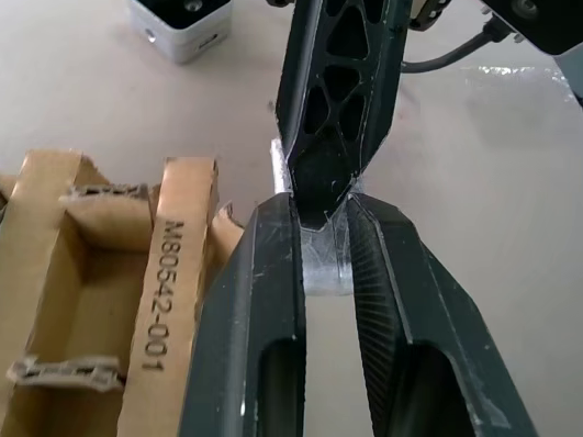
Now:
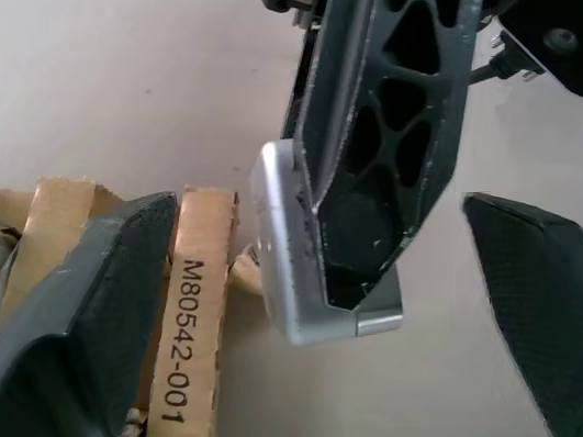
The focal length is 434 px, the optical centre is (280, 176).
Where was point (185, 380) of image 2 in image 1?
[165, 331]
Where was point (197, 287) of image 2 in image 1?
[177, 245]
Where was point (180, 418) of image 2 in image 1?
[160, 367]
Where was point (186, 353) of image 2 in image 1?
[166, 306]
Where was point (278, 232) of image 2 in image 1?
moved
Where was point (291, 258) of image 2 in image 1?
moved
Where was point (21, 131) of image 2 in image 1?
[11, 120]
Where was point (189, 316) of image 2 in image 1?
[169, 272]
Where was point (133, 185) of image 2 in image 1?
[118, 168]
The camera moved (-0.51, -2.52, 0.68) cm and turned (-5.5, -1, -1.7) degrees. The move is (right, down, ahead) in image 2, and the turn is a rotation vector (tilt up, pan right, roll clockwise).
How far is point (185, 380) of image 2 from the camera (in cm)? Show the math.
In image 1: (165, 331)
Lens distortion: small
Corrected for the turn = (165, 331) rotated by (5.5, 1, 1.7) degrees = (172, 282)
Disparity in y = 282 - 380 = -98 px
Pixels from centre = 282 - 176 = 106 px
Depth = (focal length × move down - pixels from centre × move ahead) / disparity = (434 × (-2.52) - 106 × 0.68) / (-98) = (-1093.68 - 72.08) / (-98) = -1165.76 / (-98) = 11.9 cm
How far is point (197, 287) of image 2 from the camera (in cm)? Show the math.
In image 1: (177, 245)
Lens distortion: small
Corrected for the turn = (177, 245) rotated by (5.5, 1, 1.7) degrees = (185, 200)
Disparity in y = 200 - 287 = -87 px
Pixels from centre = 200 - 176 = 24 px
Depth = (focal length × move down - pixels from centre × move ahead) / disparity = (434 × (-2.52) - 24 × 0.68) / (-87) = (-1093.68 - 16.32) / (-87) = -1110 / (-87) = 12.8 cm
